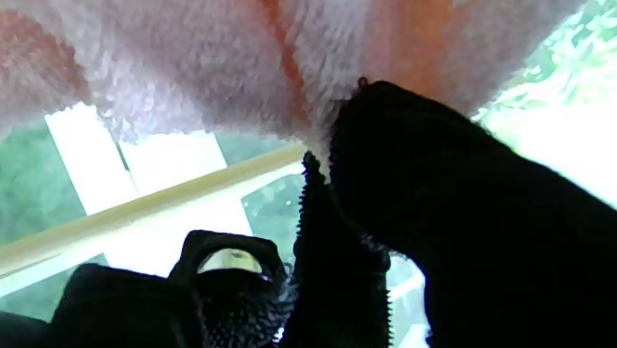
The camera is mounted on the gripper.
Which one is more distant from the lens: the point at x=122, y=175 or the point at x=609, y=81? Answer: the point at x=609, y=81
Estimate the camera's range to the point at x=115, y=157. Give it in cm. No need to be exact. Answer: 39 cm
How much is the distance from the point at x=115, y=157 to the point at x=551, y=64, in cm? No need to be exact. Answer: 52 cm
